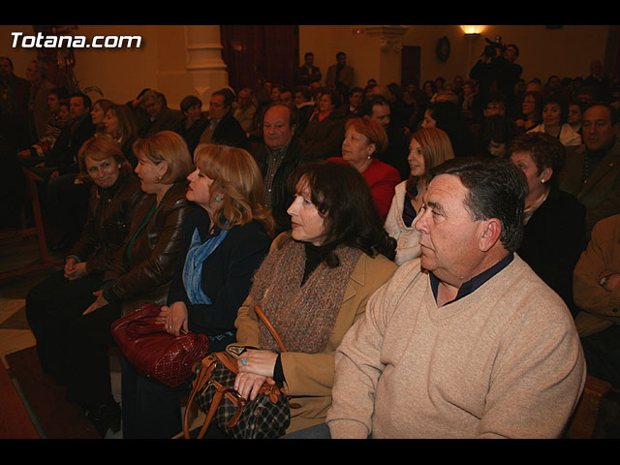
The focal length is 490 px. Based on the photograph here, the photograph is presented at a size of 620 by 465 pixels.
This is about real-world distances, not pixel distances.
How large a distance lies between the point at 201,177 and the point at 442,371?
1632 millimetres

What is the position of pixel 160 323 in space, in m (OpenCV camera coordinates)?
(-0.73, 0.44, 2.38)

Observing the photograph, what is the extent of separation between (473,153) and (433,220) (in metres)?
3.02

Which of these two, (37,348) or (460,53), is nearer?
(37,348)

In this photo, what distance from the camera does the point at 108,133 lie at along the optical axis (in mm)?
5262

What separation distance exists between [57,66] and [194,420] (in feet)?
29.4

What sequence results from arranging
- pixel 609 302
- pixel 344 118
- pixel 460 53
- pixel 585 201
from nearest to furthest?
1. pixel 609 302
2. pixel 585 201
3. pixel 344 118
4. pixel 460 53

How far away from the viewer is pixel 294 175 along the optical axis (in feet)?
6.95

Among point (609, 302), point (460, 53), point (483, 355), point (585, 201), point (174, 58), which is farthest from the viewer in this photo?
point (460, 53)

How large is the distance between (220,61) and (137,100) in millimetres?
1561

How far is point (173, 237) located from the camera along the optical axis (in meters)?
2.73

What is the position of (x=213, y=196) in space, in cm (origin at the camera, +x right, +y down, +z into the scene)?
(-49, -19, 249)

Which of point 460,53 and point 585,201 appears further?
point 460,53

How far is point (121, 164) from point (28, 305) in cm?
107

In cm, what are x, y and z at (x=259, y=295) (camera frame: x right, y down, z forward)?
(-22, 28, 213)

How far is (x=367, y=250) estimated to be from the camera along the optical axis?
197cm

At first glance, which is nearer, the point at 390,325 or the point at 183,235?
the point at 390,325

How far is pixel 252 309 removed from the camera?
217cm

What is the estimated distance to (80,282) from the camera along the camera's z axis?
3139 mm

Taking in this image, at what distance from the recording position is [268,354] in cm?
184

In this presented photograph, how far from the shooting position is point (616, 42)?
1218cm

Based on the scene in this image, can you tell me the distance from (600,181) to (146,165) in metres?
3.02

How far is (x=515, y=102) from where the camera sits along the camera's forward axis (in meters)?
7.50
